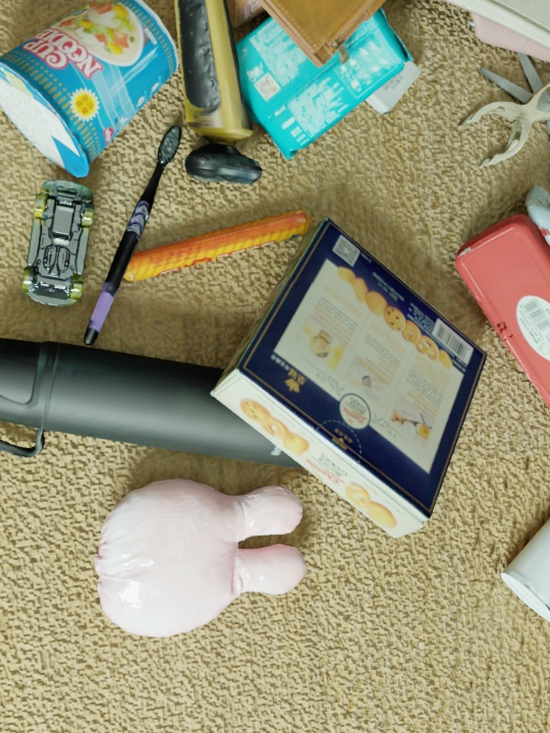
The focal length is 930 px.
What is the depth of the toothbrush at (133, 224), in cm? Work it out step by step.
Opposite edges: (178, 125), (87, 344)
Real span parallel to the image plane ~ 17.6 cm
Apparent span = sqrt((178 - 87)**2 + (344 - 125)**2) = 237 px
Depth = focal length * real span / apparent span = 930 * 17.6 / 237 = 69.1 cm
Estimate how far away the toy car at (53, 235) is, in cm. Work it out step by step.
Opposite edges: (68, 181), (49, 305)
Real span parallel to the image plane ~ 9.2 cm
Apparent span = sqrt((68 - 49)**2 + (305 - 181)**2) = 125 px
Depth = focal length * real span / apparent span = 930 * 9.2 / 125 = 68.4 cm
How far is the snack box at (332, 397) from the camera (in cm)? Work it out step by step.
Opposite edges: (267, 305), (453, 450)
Real span parallel to the image plane ~ 18.0 cm
Apparent span = sqrt((453 - 267)**2 + (450 - 305)**2) = 236 px
Depth = focal length * real span / apparent span = 930 * 18.0 / 236 = 70.9 cm
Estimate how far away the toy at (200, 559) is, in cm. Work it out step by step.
Opposite edges: (94, 563), (306, 564)
Real span parallel to the image plane ~ 16.2 cm
Apparent span = sqrt((306 - 94)**2 + (564 - 563)**2) = 212 px
Depth = focal length * real span / apparent span = 930 * 16.2 / 212 = 71.1 cm
